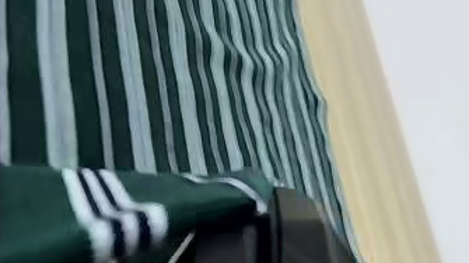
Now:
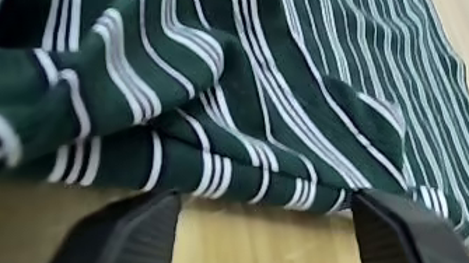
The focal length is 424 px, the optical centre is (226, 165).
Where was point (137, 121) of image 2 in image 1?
moved
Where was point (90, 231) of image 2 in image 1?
on the gripper
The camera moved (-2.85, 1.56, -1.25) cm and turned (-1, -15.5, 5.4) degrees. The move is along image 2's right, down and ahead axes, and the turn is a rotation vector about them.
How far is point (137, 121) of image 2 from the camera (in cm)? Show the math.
Match in image 1: it moved, so can't triangulate
Estimated depth ≈ 11.6 cm
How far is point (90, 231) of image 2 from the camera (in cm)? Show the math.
Match in image 1: it moves with the camera, so can't triangulate
Estimated depth ≈ 7.5 cm
